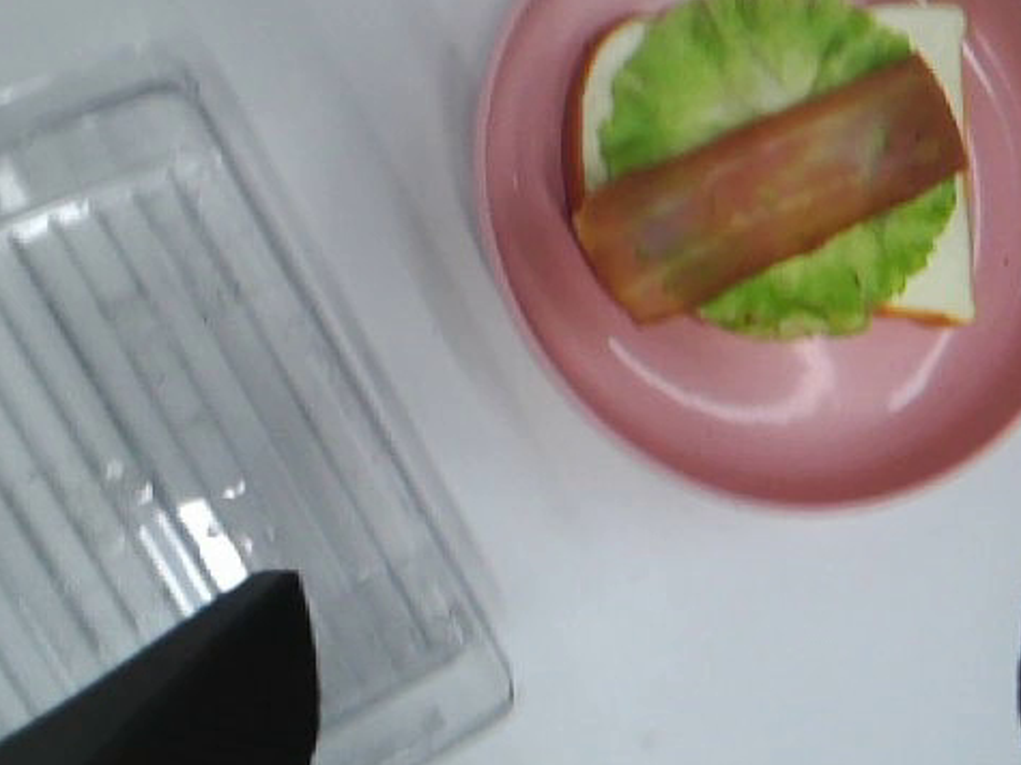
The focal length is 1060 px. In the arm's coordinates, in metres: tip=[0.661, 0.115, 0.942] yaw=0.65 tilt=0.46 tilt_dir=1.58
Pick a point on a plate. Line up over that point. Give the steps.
Plate: at (865, 415)
Where the gripper would land: (449, 461)
Offset right in the image ≈ 0.136 m
Offset up in the image ≈ 0.015 m
Image right, in the arm's axes = (cos(yaw), sin(yaw)) = (cos(0.65), sin(0.65)) = (0.796, 0.605)
Image up, in the arm's axes = (-sin(yaw), cos(yaw)) = (-0.605, 0.796)
Move = offset right × image right + offset up × image up = 0.136 × (0.796, 0.605) + 0.015 × (-0.605, 0.796) = (0.099, 0.094) m
Goal = tip + move = (0.661, 0.115) + (0.099, 0.094) = (0.760, 0.209) m
Length of the move = √(0.099² + 0.094²) = 0.137 m
Lined up before moving (within 0.02 m)? 0.137 ≥ 0.02, so no
